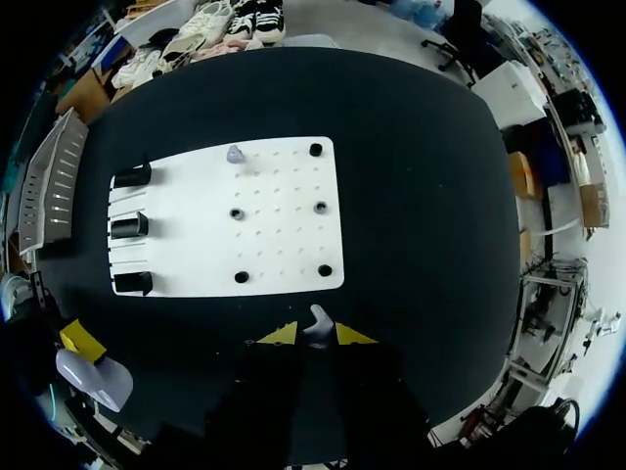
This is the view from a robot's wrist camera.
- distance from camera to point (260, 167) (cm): 19.1
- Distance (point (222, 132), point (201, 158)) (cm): 3.9
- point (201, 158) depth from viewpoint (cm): 18.2
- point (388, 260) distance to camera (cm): 21.8
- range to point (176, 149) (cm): 18.4
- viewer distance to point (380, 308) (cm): 21.8
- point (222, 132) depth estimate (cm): 19.1
